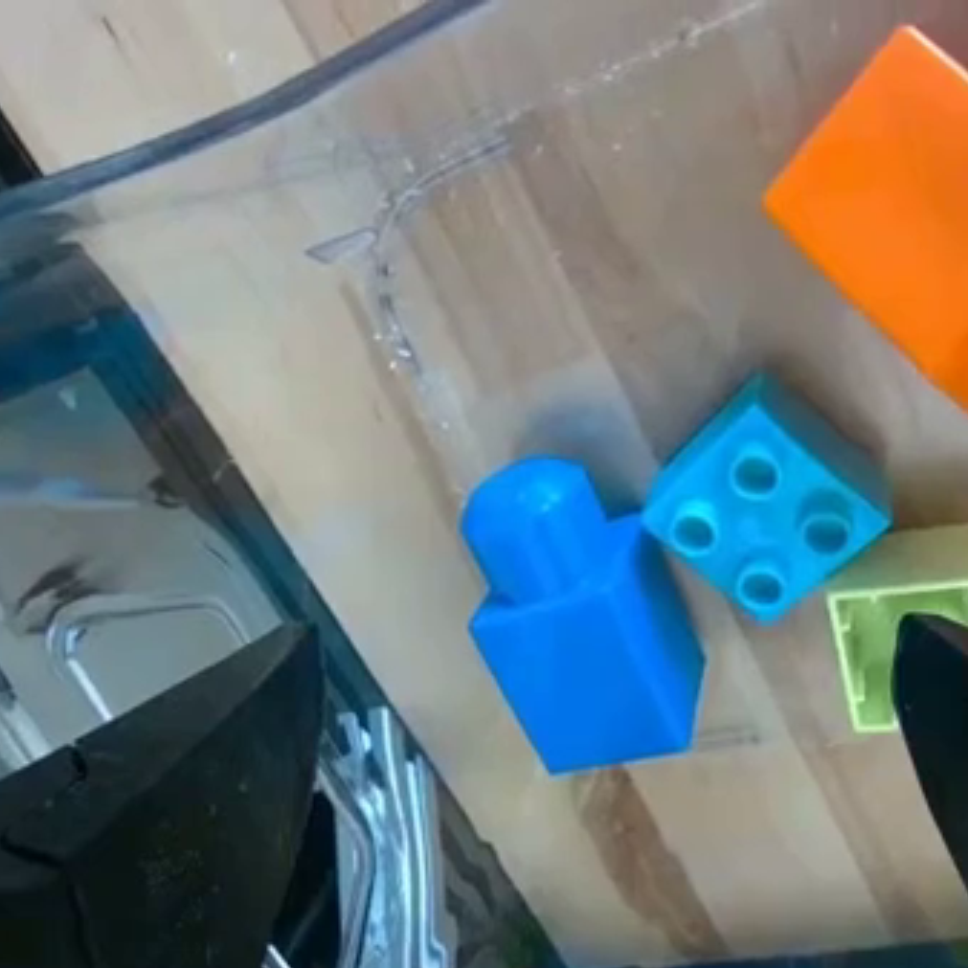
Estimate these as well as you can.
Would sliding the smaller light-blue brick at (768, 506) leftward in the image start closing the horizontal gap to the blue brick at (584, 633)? yes
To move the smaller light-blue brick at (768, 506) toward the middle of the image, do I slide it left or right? left
